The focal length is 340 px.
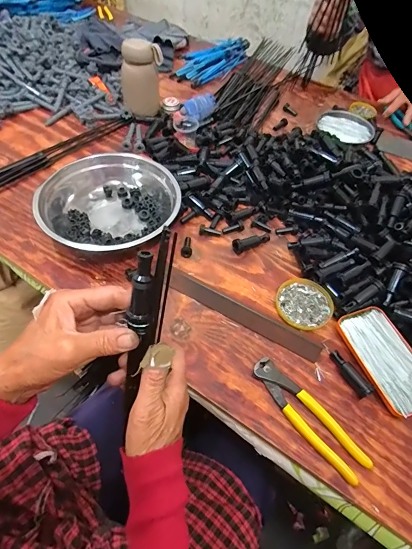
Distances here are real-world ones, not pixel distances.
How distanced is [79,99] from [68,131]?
9.4cm

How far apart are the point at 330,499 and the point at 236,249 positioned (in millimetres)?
356

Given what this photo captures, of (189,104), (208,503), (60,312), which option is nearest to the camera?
(60,312)

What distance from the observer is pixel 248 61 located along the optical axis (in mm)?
1011

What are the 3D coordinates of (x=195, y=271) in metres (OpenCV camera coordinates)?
(-0.017, -0.005, 0.545)

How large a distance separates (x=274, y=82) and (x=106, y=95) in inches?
18.19

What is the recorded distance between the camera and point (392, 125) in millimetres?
878

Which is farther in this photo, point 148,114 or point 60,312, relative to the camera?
point 148,114

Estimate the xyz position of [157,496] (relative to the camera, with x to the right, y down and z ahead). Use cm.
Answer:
(-4.0, 18.4, 28.4)

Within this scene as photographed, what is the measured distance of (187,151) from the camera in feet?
2.242

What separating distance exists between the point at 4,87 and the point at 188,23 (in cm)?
154.8

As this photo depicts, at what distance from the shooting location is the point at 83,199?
0.613 meters

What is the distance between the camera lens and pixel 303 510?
3.343 feet

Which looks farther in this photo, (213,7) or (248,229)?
(213,7)

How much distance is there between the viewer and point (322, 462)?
39.8cm

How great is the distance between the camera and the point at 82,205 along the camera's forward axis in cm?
60.6

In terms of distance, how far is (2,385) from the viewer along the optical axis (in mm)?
284

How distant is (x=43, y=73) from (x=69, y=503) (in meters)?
0.877

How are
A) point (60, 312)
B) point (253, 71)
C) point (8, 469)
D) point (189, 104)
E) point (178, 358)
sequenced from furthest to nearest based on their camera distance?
point (253, 71)
point (189, 104)
point (8, 469)
point (178, 358)
point (60, 312)

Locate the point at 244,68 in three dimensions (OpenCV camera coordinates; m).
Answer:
(0.110, -0.584, 0.970)

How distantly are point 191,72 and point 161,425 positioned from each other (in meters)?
0.905

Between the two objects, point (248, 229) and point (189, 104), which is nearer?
point (248, 229)

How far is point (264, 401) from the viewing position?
0.432 metres
